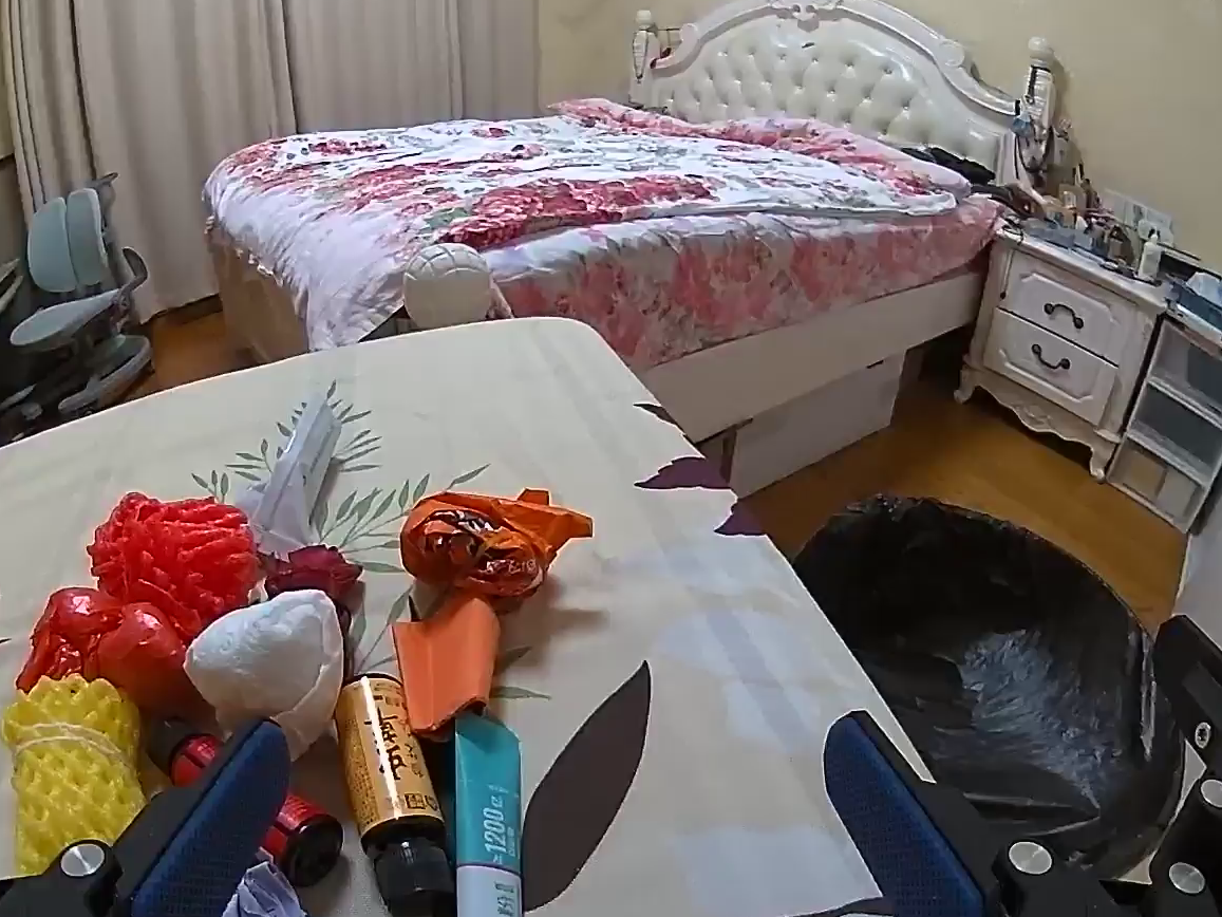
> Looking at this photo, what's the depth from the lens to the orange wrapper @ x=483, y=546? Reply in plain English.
The distance from the camera to the orange wrapper @ x=483, y=546 is 21.3 cm.
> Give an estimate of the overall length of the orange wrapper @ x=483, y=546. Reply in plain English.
The true length of the orange wrapper @ x=483, y=546, not its pixel size, is 5.5 cm.
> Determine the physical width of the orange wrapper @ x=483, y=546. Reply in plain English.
To fit around the orange wrapper @ x=483, y=546, the fingers should spread 3.6 cm.
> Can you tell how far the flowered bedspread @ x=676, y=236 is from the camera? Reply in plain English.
From the viewpoint of this photo, the flowered bedspread @ x=676, y=236 is 79.2 cm away.
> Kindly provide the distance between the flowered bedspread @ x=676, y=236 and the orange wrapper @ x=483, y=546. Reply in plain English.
Measured in 3D, the distance from the flowered bedspread @ x=676, y=236 to the orange wrapper @ x=483, y=546 is 72.9 cm.
